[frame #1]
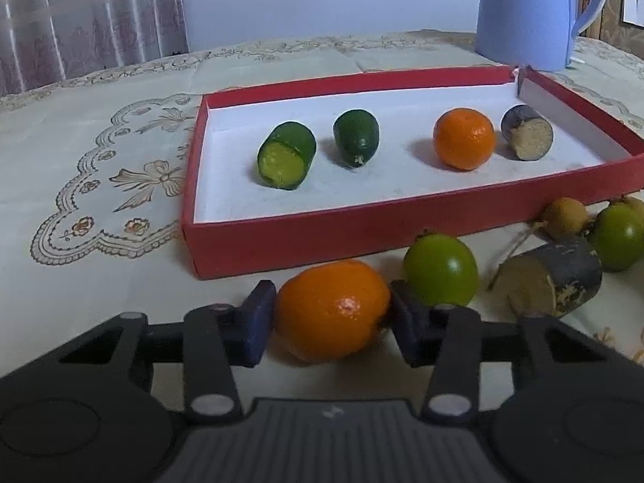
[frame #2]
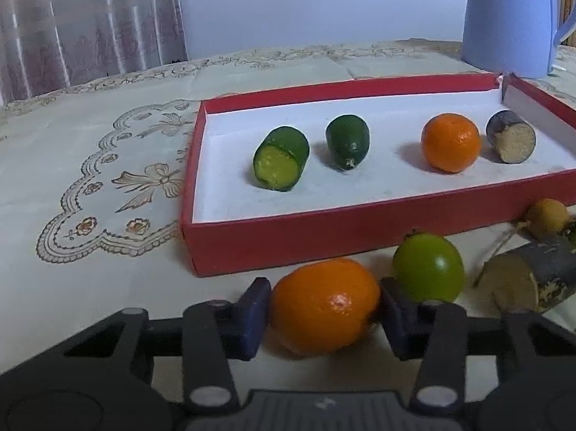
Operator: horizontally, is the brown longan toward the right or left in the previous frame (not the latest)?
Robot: right
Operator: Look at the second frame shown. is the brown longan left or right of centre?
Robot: right
